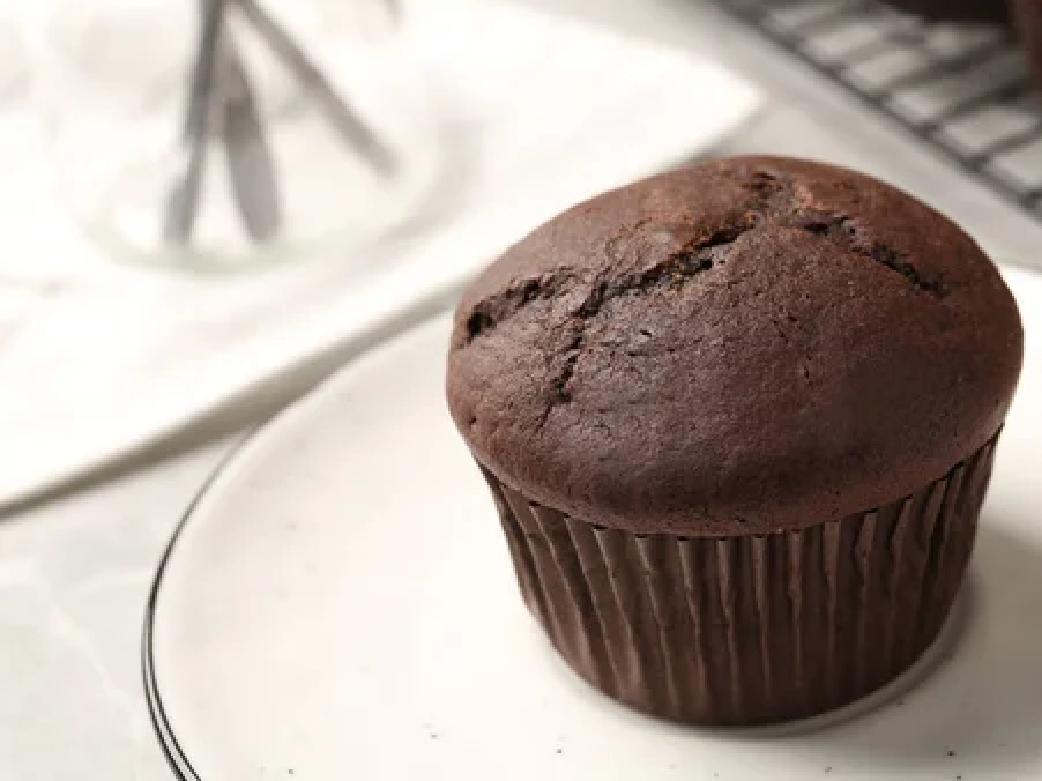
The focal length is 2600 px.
Estimate the chocolate cupcake at (740, 430)'s real width, not how big it looks in the image. Measure in inches. Round it.
3

What's the 3D distance the brown paper liner at (747, 604) to the chocolate cupcake at (740, 430)? Measure in inches. Round it.
1

